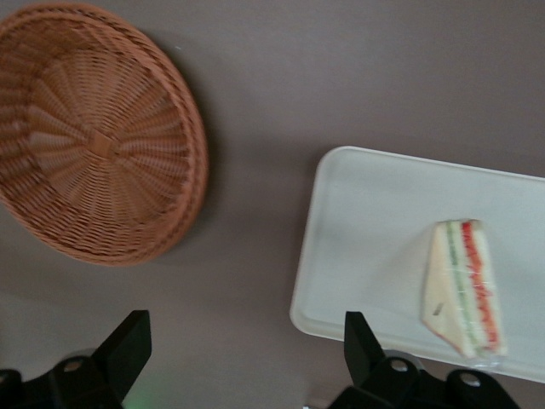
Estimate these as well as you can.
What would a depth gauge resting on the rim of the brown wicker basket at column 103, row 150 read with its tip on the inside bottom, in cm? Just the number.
4.5

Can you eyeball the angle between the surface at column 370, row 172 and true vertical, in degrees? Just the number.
90

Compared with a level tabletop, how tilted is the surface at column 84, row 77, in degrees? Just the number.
3

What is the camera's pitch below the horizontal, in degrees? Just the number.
69

